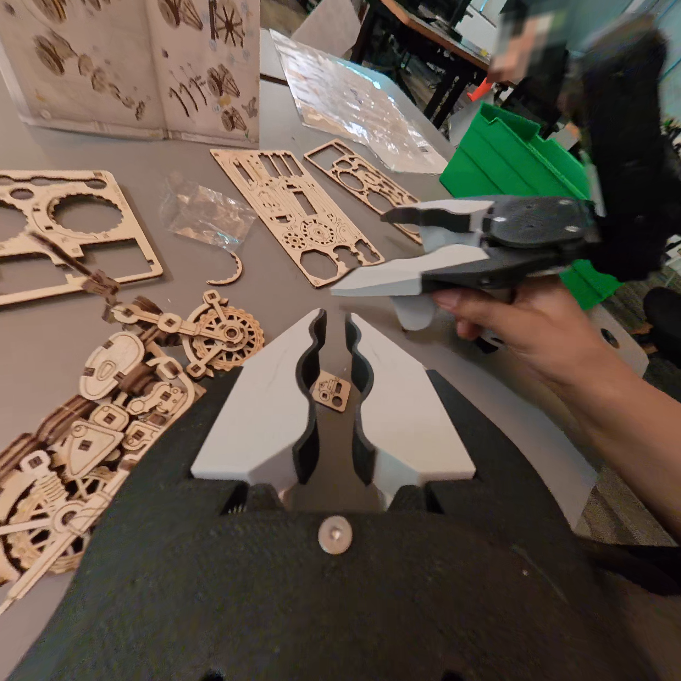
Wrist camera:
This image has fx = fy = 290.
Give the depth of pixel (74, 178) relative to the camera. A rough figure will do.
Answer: Approximately 7in.
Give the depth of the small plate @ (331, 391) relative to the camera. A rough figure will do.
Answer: Approximately 7in.
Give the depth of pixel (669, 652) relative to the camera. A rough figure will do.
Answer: Approximately 8in.
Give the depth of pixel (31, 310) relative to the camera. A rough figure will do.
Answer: Approximately 6in.
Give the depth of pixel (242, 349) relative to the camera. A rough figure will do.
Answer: Approximately 6in.
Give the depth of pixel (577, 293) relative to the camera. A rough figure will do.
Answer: Approximately 14in.
